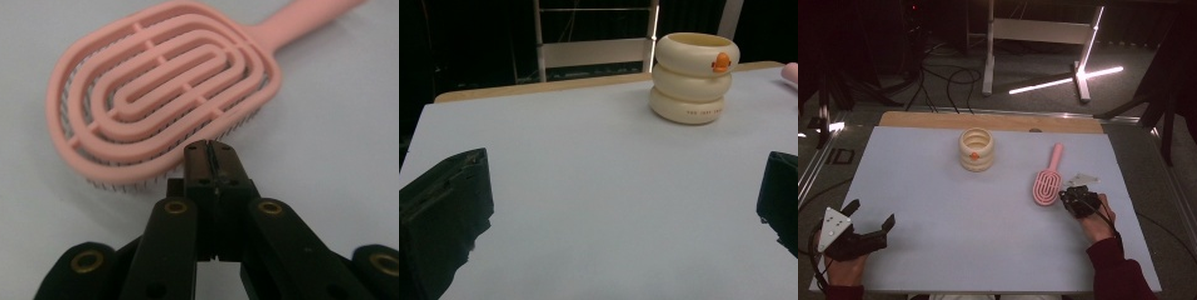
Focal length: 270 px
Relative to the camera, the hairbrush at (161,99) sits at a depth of 12 centimetres.
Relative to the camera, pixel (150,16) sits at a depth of 13 centimetres.
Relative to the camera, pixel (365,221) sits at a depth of 15 centimetres.
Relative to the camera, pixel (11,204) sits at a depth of 11 centimetres.
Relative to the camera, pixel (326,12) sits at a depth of 17 centimetres.
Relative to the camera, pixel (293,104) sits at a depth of 17 centimetres.
